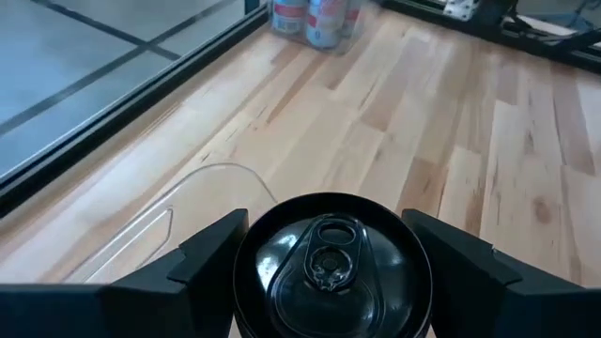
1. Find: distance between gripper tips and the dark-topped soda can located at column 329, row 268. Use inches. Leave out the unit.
1.1
